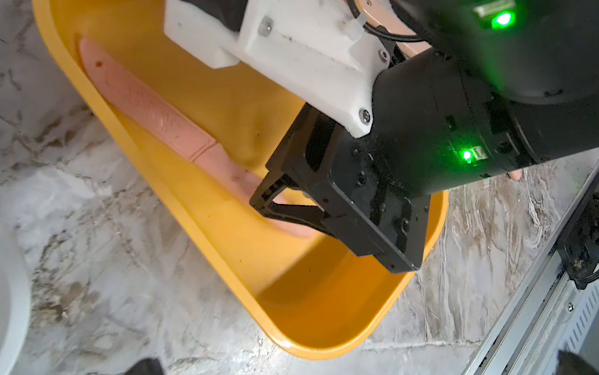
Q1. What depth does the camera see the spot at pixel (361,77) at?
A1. 15.6 cm

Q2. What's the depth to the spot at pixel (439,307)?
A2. 34.7 cm

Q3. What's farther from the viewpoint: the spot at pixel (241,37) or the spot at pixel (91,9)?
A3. the spot at pixel (91,9)

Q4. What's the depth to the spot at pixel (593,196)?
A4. 47.1 cm

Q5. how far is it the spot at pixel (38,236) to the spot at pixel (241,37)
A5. 15.4 cm

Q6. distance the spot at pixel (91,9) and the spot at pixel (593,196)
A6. 57.0 cm

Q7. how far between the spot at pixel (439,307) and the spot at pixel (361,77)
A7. 26.0 cm

